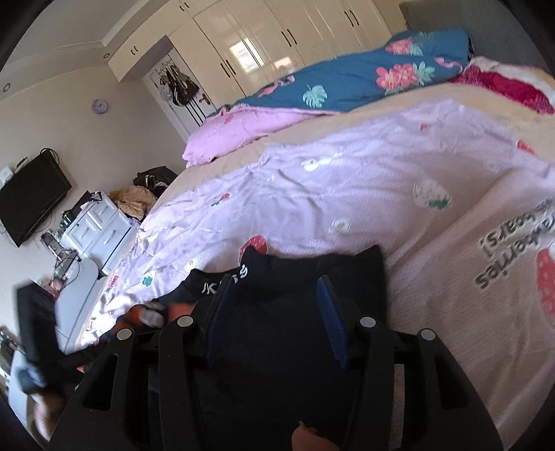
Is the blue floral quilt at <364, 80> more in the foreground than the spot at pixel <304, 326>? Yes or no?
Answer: no
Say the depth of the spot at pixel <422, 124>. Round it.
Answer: 38cm
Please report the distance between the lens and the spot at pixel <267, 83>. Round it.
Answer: 208cm
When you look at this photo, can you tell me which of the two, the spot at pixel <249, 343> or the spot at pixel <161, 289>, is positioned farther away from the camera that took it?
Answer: the spot at pixel <161, 289>
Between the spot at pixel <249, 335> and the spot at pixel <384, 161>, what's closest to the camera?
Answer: the spot at pixel <249, 335>
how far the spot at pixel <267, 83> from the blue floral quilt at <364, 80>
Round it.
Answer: 186cm
